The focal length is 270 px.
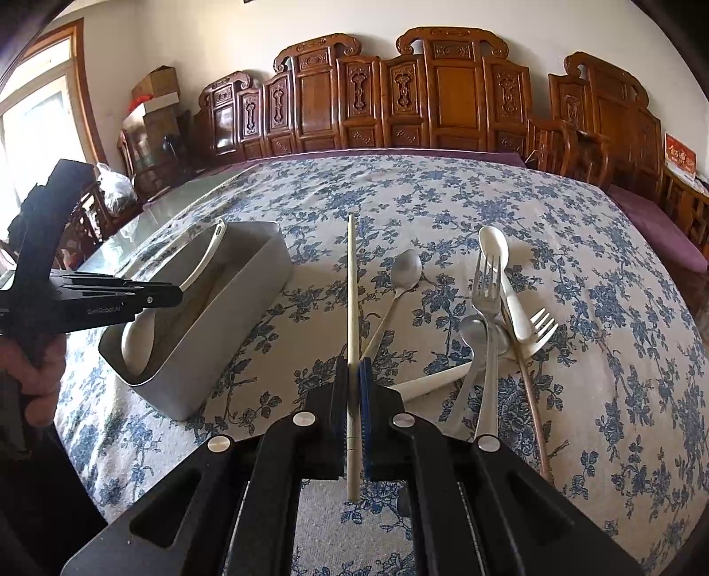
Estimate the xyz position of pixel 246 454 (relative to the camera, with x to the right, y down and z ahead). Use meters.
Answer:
(-0.032, 0.047, 0.069)

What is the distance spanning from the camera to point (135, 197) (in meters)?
1.29

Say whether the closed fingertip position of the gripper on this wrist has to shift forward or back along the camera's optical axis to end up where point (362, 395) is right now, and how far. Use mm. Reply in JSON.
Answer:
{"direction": "back", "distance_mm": 33}

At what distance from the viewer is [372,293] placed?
24.8cm

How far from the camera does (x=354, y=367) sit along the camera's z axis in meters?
0.12

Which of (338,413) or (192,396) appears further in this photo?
(192,396)

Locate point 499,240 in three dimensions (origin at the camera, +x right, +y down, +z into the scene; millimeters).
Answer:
(160, -64, 263)

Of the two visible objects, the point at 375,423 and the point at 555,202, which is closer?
the point at 375,423

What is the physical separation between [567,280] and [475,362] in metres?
0.17

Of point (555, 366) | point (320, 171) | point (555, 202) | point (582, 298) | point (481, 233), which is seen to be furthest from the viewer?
point (320, 171)

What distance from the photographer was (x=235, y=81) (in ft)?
3.90

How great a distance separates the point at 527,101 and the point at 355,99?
82.2cm

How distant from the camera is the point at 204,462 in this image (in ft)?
0.18

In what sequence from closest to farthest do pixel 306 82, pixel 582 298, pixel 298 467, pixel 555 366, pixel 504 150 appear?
pixel 298 467, pixel 555 366, pixel 582 298, pixel 504 150, pixel 306 82

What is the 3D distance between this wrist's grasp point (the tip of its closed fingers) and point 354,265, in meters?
0.08

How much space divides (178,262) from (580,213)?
59.9 cm

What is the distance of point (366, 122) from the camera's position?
3.676 feet

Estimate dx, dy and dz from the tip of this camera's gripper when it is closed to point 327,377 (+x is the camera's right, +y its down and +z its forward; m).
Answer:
(-0.019, 0.020, 0.062)

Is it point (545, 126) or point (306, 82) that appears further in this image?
point (306, 82)

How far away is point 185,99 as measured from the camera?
136.1 cm

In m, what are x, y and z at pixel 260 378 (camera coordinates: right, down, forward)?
(-0.071, 0.061, 0.195)

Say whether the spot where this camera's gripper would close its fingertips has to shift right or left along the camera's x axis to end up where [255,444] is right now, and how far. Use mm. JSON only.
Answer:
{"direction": "left", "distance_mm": 31}

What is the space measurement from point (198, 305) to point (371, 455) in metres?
0.27

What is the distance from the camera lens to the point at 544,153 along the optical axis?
2.157ft

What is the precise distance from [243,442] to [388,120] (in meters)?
1.35

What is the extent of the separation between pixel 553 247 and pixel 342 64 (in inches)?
53.18

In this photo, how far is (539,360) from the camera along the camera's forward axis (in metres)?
0.17
